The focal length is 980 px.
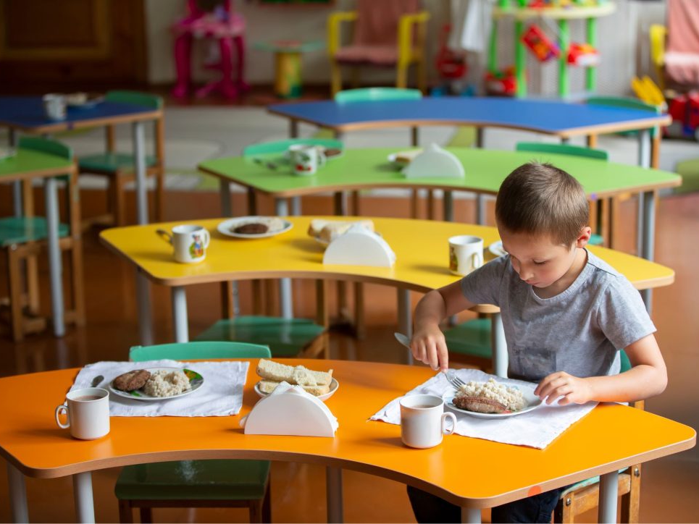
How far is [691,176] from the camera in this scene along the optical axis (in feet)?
20.7

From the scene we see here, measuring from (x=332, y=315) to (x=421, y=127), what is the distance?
415 centimetres

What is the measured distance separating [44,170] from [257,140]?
385cm

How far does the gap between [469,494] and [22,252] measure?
2.86 meters

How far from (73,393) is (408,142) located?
5.89 m

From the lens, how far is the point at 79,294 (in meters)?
4.03

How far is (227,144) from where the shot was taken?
7.39 metres

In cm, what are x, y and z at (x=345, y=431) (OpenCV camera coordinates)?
(-1, 28, 161)

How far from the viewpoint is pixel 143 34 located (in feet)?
33.3

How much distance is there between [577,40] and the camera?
26.9 feet

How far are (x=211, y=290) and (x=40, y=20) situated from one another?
6.86 m

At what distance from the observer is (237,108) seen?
889 centimetres

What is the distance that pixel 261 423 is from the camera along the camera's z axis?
1606 millimetres

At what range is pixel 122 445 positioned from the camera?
157 cm

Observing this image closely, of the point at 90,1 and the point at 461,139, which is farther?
the point at 90,1

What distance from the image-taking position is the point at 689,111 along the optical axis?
7.20 metres

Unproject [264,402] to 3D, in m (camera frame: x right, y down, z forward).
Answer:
(-0.14, 0.23, 1.60)

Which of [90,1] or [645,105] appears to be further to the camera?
[90,1]

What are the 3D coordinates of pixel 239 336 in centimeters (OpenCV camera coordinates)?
(-33, 22, 290)

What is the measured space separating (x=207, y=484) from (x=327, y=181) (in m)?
1.54

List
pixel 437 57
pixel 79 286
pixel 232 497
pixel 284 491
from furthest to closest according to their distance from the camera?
pixel 437 57 → pixel 79 286 → pixel 284 491 → pixel 232 497

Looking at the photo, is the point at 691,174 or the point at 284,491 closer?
the point at 284,491

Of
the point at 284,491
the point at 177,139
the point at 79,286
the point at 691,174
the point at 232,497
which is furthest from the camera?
the point at 177,139
